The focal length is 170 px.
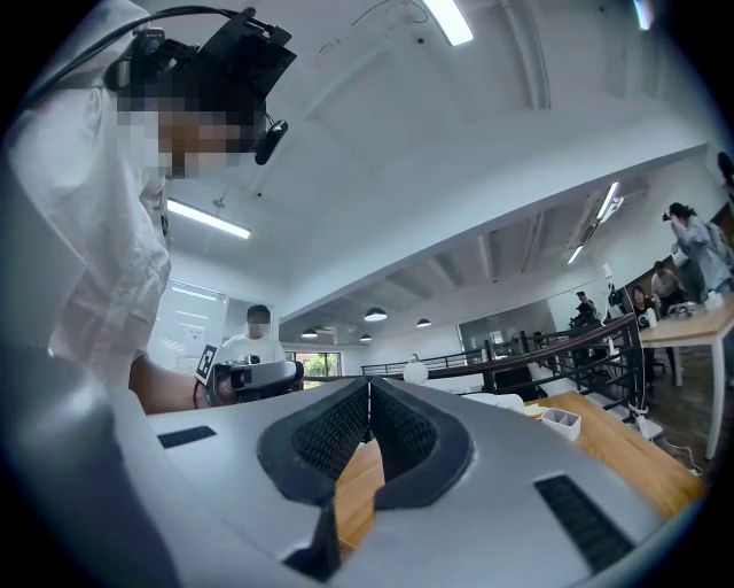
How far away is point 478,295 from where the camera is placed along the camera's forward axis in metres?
6.113

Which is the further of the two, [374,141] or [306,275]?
[306,275]

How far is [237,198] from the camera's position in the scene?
234.9 cm

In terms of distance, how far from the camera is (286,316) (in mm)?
3335

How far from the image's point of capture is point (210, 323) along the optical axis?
7.772ft

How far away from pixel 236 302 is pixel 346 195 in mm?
2859

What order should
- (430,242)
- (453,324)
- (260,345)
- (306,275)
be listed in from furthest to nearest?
(453,324) → (306,275) → (430,242) → (260,345)

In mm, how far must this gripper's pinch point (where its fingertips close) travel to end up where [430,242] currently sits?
1812

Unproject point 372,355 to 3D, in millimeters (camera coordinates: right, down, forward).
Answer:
(226, 2977, 8144)

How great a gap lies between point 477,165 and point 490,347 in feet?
20.367

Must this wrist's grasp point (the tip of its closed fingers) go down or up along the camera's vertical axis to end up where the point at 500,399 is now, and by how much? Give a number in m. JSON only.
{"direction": "down", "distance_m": 0.200}

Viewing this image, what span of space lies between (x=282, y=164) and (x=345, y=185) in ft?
3.420

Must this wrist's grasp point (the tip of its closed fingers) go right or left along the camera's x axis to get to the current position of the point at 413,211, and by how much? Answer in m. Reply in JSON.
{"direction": "right", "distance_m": 0.559}

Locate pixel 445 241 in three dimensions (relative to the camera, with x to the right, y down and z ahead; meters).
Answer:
(0.784, -0.524, 1.621)

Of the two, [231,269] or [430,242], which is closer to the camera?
[430,242]

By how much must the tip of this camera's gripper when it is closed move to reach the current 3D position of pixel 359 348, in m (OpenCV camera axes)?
(-0.382, 2.615, 8.161)

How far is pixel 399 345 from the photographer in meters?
7.649

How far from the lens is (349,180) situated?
8.285 feet

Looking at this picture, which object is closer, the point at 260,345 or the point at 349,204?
the point at 260,345

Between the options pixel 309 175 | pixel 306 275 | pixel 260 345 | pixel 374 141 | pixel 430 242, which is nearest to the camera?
pixel 260 345

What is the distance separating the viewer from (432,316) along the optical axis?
23.026 feet

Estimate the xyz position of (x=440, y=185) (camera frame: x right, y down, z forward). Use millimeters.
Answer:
(868, -1282, 1771)

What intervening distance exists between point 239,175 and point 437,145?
9.709 feet

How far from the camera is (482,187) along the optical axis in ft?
4.742

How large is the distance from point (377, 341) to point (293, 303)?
586.2 cm

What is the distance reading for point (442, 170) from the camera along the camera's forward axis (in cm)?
179.3

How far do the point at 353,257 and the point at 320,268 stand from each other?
0.794 metres
